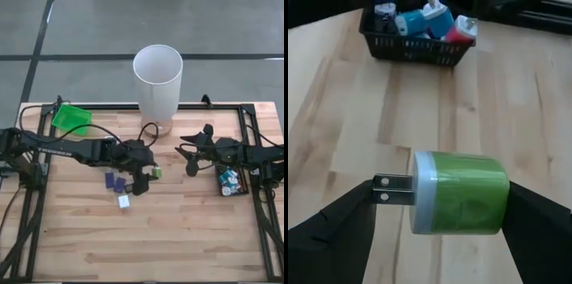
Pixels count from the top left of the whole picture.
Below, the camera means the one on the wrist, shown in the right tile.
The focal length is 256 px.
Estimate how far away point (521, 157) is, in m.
0.320
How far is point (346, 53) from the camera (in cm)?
37.6
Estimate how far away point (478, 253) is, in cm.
25.8
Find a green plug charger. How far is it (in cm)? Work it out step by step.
Location: (465, 196)
Edges: (459, 233), (461, 154)
Span in pixels = √((461 − 459)² + (233 − 154)²) = 79 px
Real span ≈ 2.9 cm
Depth = focal length × real span / span in pixels = 256 × 2.9 / 79 = 9.4 cm
